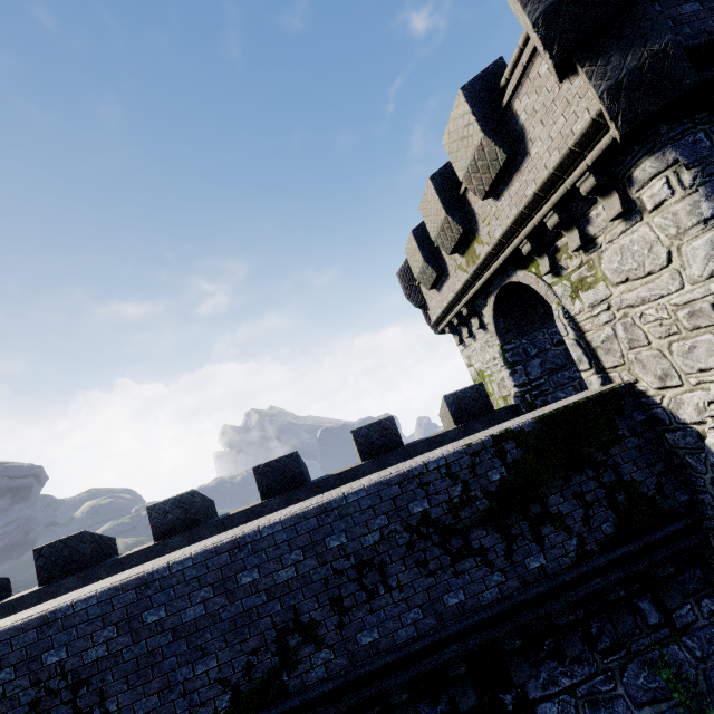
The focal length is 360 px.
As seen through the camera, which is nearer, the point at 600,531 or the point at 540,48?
the point at 540,48

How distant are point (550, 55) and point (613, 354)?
5.16 meters

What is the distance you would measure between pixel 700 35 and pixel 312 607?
31.9ft

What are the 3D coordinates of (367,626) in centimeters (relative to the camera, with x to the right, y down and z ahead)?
(17, 428, 567)

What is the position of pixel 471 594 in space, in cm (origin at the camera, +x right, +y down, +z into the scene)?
(187, 388, 584)

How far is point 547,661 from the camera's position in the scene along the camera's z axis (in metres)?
6.11

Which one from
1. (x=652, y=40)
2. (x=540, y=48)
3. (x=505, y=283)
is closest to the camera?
(x=652, y=40)

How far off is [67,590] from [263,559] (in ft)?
23.5

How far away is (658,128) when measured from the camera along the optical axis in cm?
504

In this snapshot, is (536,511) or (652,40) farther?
(536,511)

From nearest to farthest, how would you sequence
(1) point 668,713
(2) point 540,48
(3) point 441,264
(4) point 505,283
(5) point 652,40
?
(5) point 652,40, (2) point 540,48, (1) point 668,713, (4) point 505,283, (3) point 441,264

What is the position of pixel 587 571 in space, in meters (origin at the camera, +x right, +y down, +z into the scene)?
(3.83, 3.57, 5.94)

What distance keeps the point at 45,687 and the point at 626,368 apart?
35.8ft

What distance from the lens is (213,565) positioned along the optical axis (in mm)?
5773

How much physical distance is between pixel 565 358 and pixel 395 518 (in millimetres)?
7844

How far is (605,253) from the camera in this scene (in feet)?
21.0

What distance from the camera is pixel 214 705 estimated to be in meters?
5.35

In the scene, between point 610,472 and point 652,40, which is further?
point 610,472

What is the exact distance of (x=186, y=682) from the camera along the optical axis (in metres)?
5.40

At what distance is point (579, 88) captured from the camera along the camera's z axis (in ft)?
17.5

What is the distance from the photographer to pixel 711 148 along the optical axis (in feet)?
15.9

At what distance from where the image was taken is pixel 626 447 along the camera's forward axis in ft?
21.3

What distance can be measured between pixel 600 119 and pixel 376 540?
730 centimetres
